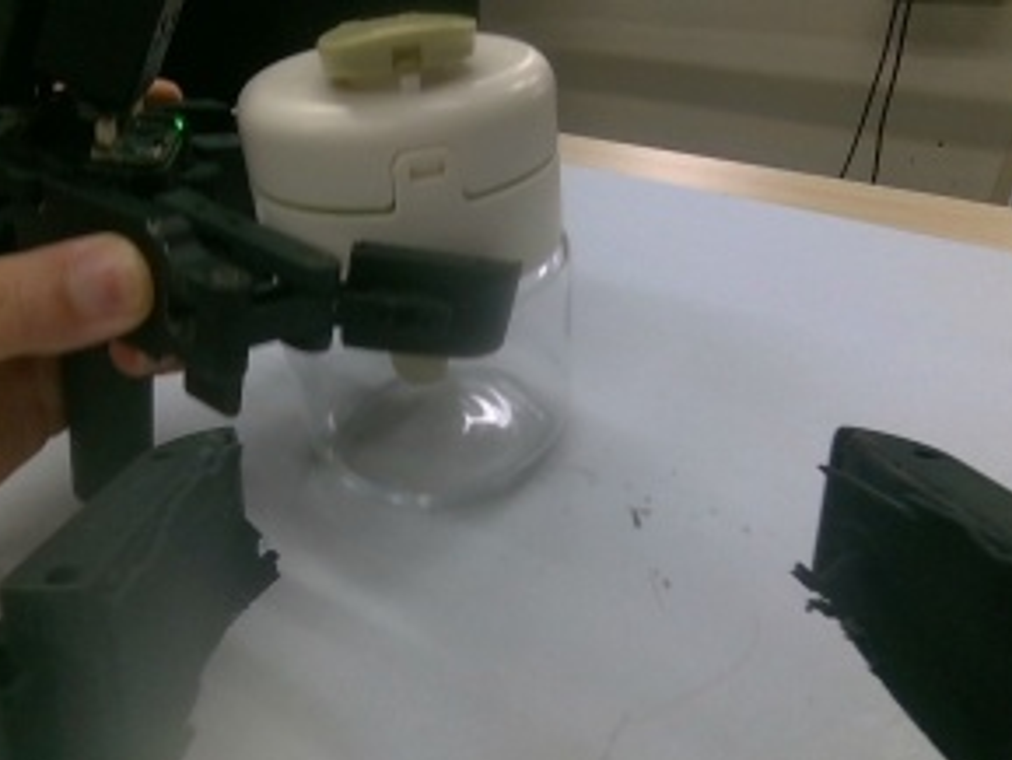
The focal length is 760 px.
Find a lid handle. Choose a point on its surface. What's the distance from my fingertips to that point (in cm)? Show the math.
Where the fingertips would meet: at (521, 464), depth ≈ 11.2 cm
Lid handle: at (397, 47), depth ≈ 15.8 cm
Ahead = object depth - fingertip depth = 15.8 - 11.2 = 4.6 cm
Right of the fingertips ≈ -2.2 cm
Down from the fingertips ≈ -8.4 cm
Total distance = √(ahead² + right² + down²) = √(4.6² + (-2.2)² + (-8.4)²) = 9.8 cm
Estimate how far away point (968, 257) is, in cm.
31.5
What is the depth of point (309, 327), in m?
0.156
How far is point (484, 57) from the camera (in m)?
0.170
